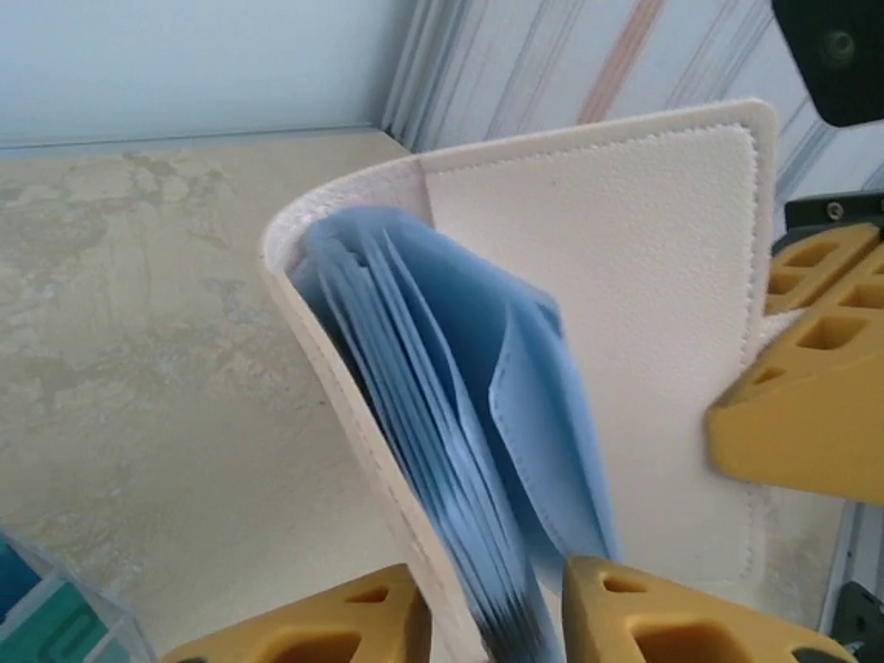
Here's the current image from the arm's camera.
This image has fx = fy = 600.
Should the gripper move up or down in the image if it needs to get closer to the blue leaves at (462,400)?
up
What displacement of the blue leaves at (462,400), in camera-frame left/right, up/down and forward/back, would make it coincide with the light-blue sleeves at (447,462)? I need it in m. Use signs: + is right and down and forward.
(-0.002, 0.008, -0.001)
